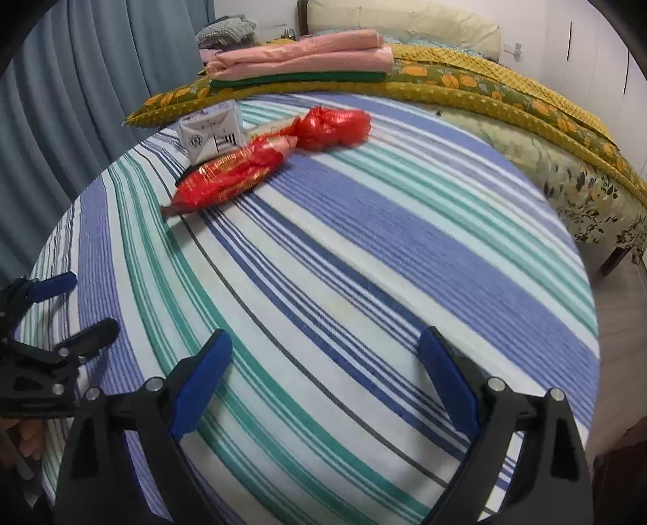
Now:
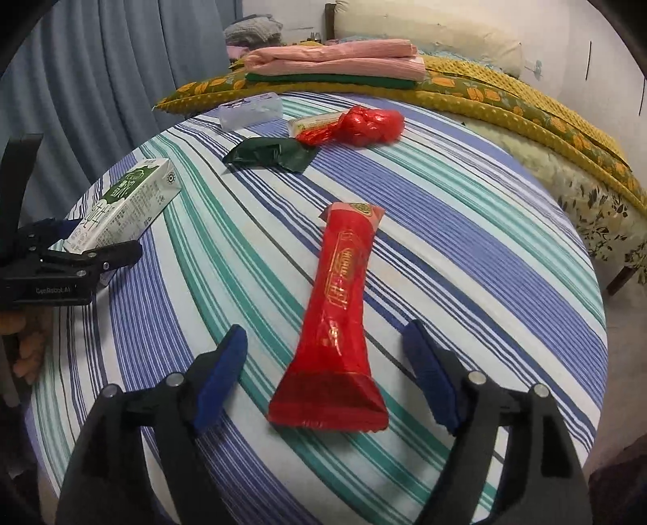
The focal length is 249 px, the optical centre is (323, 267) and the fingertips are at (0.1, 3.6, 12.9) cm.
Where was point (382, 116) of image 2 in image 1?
[342, 117]
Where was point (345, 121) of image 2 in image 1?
[298, 127]
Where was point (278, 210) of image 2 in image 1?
[225, 237]
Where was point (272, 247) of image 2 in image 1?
[218, 282]
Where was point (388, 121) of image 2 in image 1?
[349, 122]
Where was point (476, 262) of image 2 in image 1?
[441, 280]
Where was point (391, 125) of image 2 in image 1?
[351, 126]
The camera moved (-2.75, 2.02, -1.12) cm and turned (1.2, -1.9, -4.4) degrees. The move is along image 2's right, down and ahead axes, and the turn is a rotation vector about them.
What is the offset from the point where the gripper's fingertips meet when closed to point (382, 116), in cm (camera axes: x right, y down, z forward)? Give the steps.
Same point in image 1: (342, 117)
Lens distortion: too large to triangulate
Depth by eye: about 22.5 cm
Right of the camera: about 6.2 cm
Down from the camera: about -16.1 cm
Offset = (right, down, depth) - fingertips = (6.2, -16.1, 22.5) - (0.1, 3.6, 12.9) = (6.1, -19.7, 9.6) cm
Would the fingertips close on that exact spot? no
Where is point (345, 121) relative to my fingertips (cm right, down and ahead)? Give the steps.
Same point in image 1: (298, 127)
Lens distortion: too large to triangulate
Depth by eye: about 22.4 cm
Right of the camera: about 2.2 cm
Down from the camera: about -14.9 cm
Offset = (right, down, depth) - fingertips = (2.2, -14.9, 22.4) - (0.1, 3.6, 12.9) = (2.1, -18.5, 9.5) cm
Would the fingertips close on that exact spot? no
